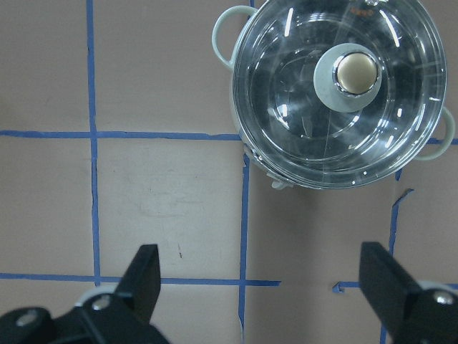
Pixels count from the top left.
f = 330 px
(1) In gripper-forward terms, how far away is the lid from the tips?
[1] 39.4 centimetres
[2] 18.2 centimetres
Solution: [2]
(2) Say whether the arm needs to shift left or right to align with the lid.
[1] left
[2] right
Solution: [2]
